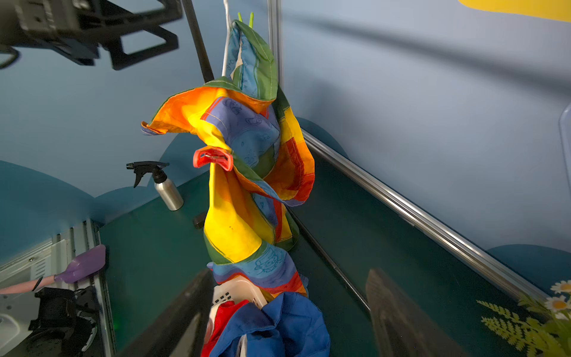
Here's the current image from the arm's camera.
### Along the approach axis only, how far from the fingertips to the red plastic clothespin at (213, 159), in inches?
4.1in

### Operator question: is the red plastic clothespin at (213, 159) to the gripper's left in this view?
Yes

